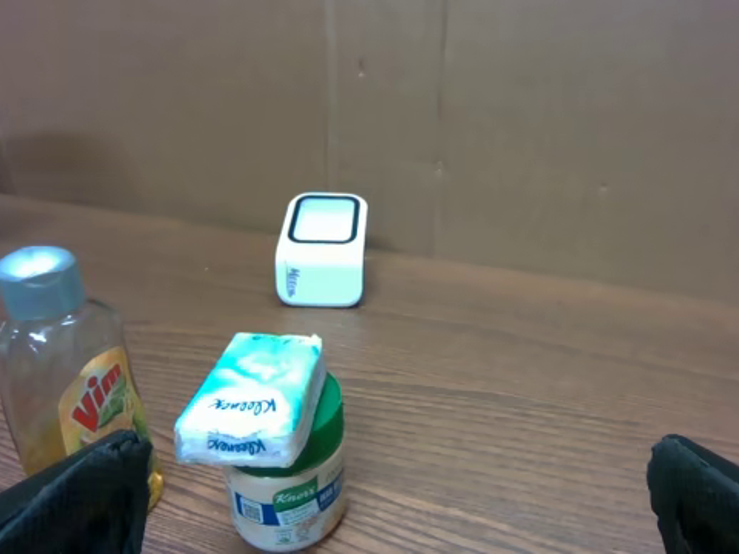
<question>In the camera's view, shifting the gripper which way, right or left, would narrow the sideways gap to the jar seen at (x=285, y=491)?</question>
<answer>left</answer>
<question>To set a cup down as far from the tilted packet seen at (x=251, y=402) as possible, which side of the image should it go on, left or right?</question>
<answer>right</answer>
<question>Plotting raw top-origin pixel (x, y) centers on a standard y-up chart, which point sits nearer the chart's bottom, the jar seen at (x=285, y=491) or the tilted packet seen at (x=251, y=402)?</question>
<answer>the tilted packet</answer>
